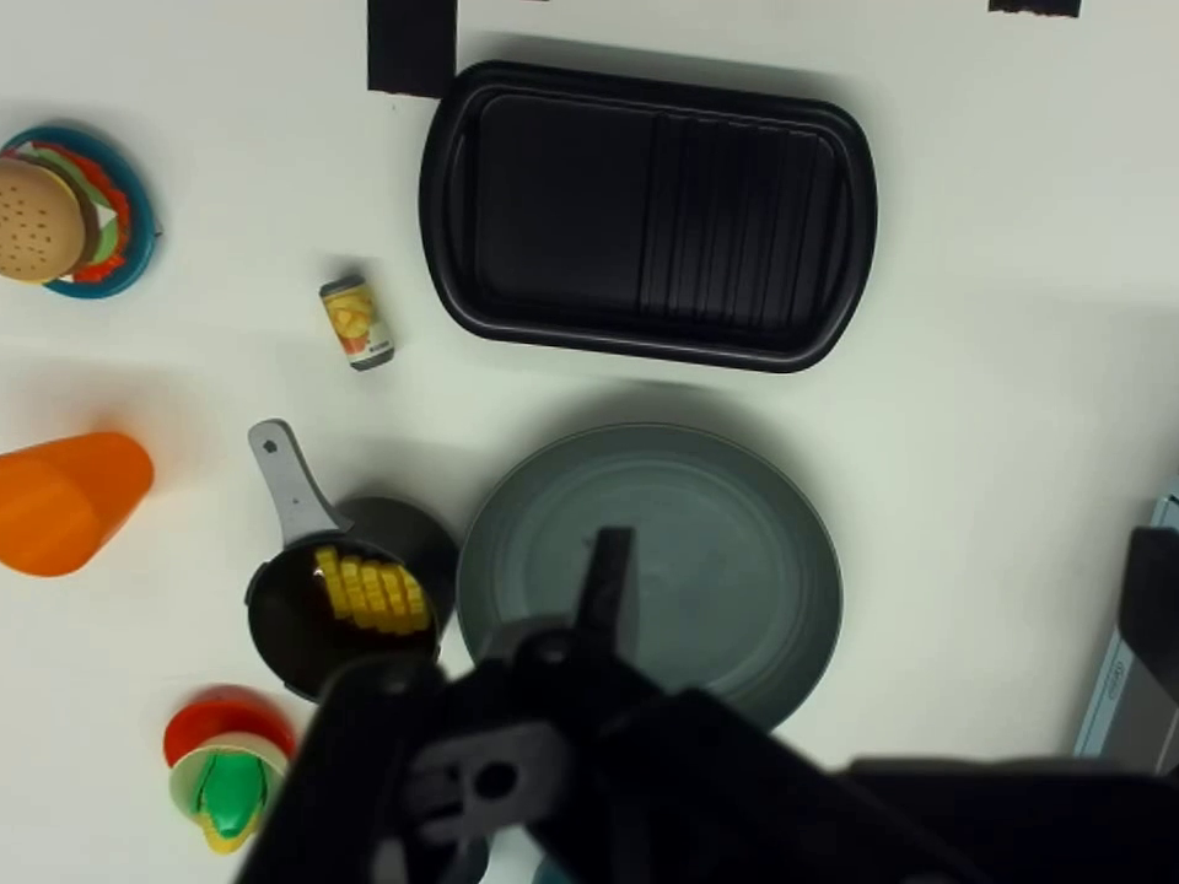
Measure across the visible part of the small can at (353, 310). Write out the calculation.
Actual span ≈ 5.7 cm
Edges: (339, 276), (377, 366)
Span in pixels = √((377 - 339)² + (366 - 276)²) = 98 px
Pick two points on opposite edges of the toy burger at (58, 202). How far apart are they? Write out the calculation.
Actual span ≈ 9.4 cm
Edges: (35, 283), (80, 131)
Span in pixels = √((80 - 35)² + (283 - 131)²) = 159 px
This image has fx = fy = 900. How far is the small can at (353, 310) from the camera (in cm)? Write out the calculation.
Distance = focal length · actual span / span in pixels = 900 · 5.7 / 98 = 52.3 cm
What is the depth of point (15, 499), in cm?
55.1
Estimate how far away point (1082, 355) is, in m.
0.553
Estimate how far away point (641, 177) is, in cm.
51.9
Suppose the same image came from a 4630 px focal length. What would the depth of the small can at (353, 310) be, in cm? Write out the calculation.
Distance = focal length · actual span / span in pixels = 4630 · 5.7 / 98 = 269.3 cm
